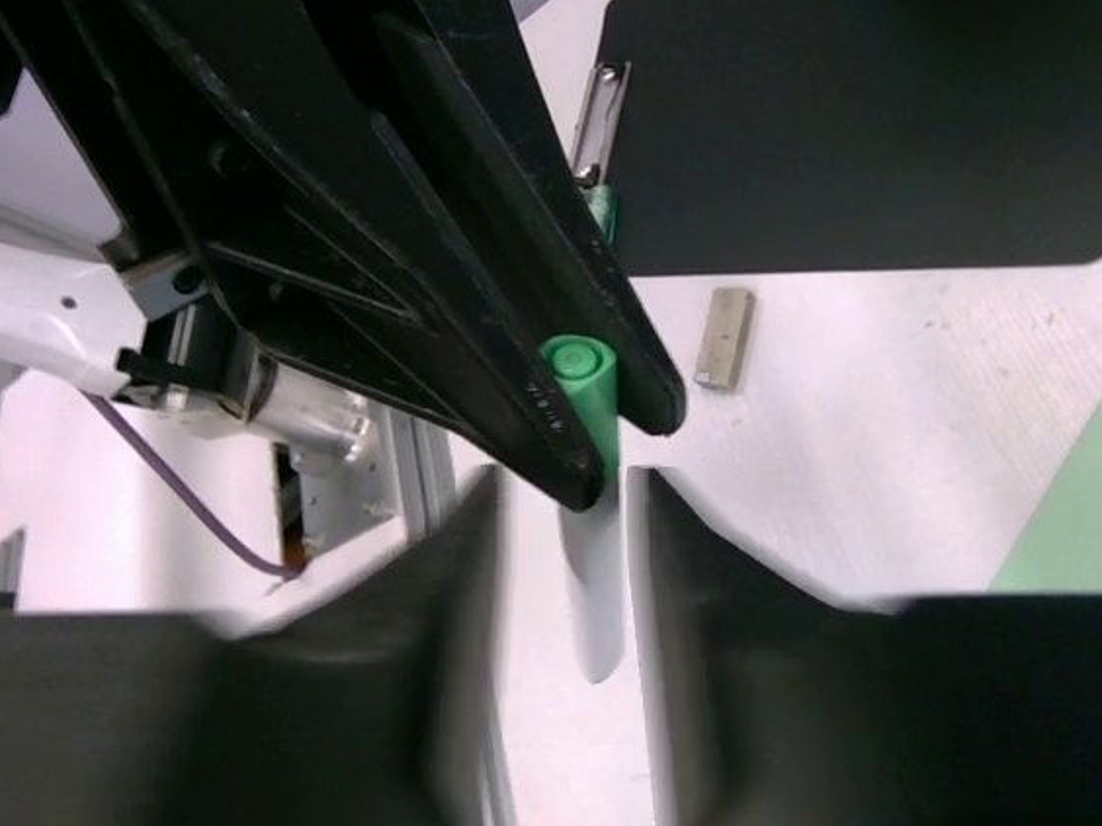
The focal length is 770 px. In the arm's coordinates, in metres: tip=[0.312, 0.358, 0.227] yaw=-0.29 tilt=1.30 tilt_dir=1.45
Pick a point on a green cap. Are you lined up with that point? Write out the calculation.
Green cap: pixel (583, 362)
Spot straight below the gripper: (571, 483)
Error right in the image ≈ 0.022 m
Error up in the image ≈ 0.009 m
Image right, in the arm's axes = (cos(yaw), sin(yaw)) = (cos(-0.29), sin(-0.29)) = (0.958, -0.286)
Image up, in the arm's axes = (-sin(yaw), cos(yaw)) = (0.286, 0.958)
Move = error right · image right + error up · image up = 0.022 · (0.958, -0.286) + 0.009 · (0.286, 0.958) = (0.024, 0.002) m
Target = tip + move = (0.312, 0.358) + (0.024, 0.002) = (0.336, 0.360) m
Length of the move = √(0.024² + 0.002²) = 0.024 m
Lined up (within 0.02 m)? 0.024 ≥ 0.02, so no
